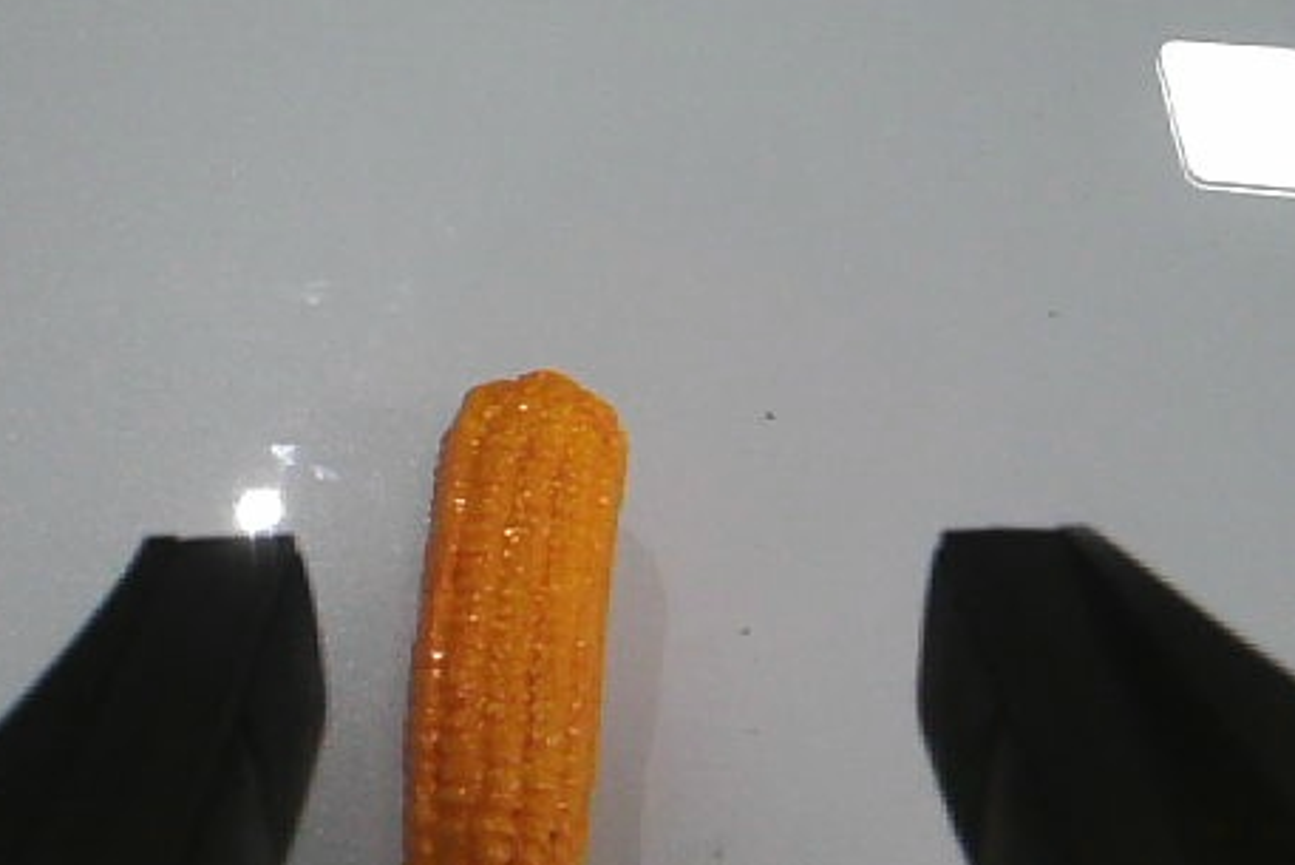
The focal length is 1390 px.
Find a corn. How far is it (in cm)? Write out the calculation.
Location: (502, 727)
Endpoints: (415, 665), (599, 682)
Size in pixels = √((599 − 415)² + (682 − 665)²) = 185 px
Actual size ≈ 3.9 cm
Depth = focal length × actual size / size in pixels = 1390 × 3.9 / 185 = 29.3 cm
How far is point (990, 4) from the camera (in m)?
0.503
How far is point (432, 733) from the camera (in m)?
0.288
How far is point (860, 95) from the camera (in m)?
0.469
